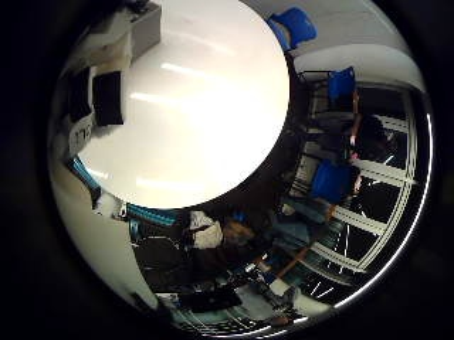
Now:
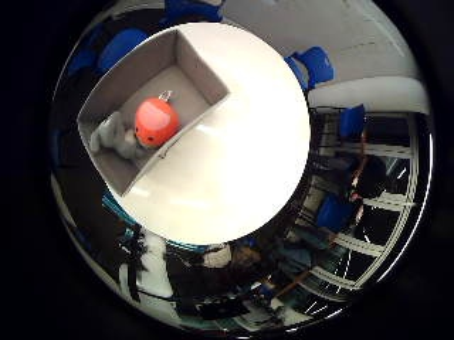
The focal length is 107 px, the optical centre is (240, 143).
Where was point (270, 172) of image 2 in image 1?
[235, 107]
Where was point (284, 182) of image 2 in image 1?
[259, 125]
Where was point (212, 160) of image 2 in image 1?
[154, 88]
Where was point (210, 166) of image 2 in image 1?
[153, 94]
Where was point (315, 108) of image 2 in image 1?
[302, 73]
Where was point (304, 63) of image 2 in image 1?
[284, 24]
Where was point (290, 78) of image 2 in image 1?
[256, 21]
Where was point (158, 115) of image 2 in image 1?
out of view
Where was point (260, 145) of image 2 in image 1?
[217, 72]
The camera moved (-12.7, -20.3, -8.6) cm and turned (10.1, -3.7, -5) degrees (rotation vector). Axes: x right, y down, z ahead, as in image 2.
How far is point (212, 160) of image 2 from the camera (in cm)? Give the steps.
Match in image 1: (154, 88)
Lens distortion: too large to triangulate
Estimated depth ≈ 37.1 cm
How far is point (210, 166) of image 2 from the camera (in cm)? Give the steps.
Match in image 1: (153, 94)
Lens distortion: too large to triangulate
Estimated depth ≈ 36.9 cm
